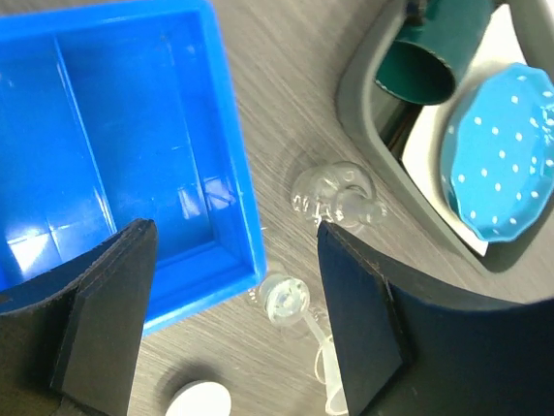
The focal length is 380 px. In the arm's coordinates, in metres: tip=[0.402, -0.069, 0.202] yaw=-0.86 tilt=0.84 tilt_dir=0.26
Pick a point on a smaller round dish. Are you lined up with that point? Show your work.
Smaller round dish: at (497, 158)
Spot straight below the gripper: (139, 179)
Gap right in the picture ≈ 0.385 m
Gap up in the picture ≈ 0.009 m
Picture right, in the arm's axes = (cos(yaw), sin(yaw)) = (cos(-0.86), sin(-0.86)) = (0.652, -0.758)
Picture up, in the arm's axes = (-sin(yaw), cos(yaw)) = (0.758, 0.652)
Move = gap right · picture right + gap up · picture up = 0.385 · (0.652, -0.758) + 0.009 · (0.758, 0.652) = (0.258, -0.286) m
Goal = tip + move = (0.402, -0.069) + (0.258, -0.286) = (0.660, -0.355) m
Distance to move = √(0.258² + (-0.286)²) = 0.385 m
Lined up (within 0.02 m)? 0.385 ≥ 0.02, so no
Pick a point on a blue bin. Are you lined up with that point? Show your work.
Blue bin: at (85, 120)
Spot straight below the gripper: (139, 179)
Gap right in the picture ≈ -0.040 m
Gap up in the picture ≈ 0.047 m
Picture right, in the arm's axes = (cos(yaw), sin(yaw)) = (cos(-0.86), sin(-0.86)) = (0.652, -0.758)
Picture up, in the arm's axes = (-sin(yaw), cos(yaw)) = (0.758, 0.652)
Move = gap right · picture right + gap up · picture up = -0.040 · (0.652, -0.758) + 0.047 · (0.758, 0.652) = (0.010, 0.061) m
Goal = tip + move = (0.402, -0.069) + (0.010, 0.061) = (0.412, -0.008) m
Distance to move = √(0.010² + 0.061²) = 0.062 m
Lined up (within 0.02 m)? 0.062 ≥ 0.02, so no
